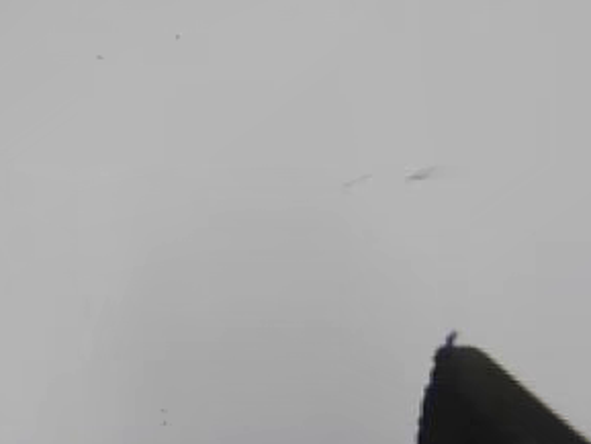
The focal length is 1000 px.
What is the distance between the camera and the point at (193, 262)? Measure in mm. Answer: 352 millimetres
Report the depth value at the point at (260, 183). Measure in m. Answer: 0.372 metres
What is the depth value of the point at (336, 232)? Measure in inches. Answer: 14.3 inches
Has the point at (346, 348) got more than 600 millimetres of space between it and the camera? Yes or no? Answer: No
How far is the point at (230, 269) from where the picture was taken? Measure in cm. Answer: 35.2 centimetres
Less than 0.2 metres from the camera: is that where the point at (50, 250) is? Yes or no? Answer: No
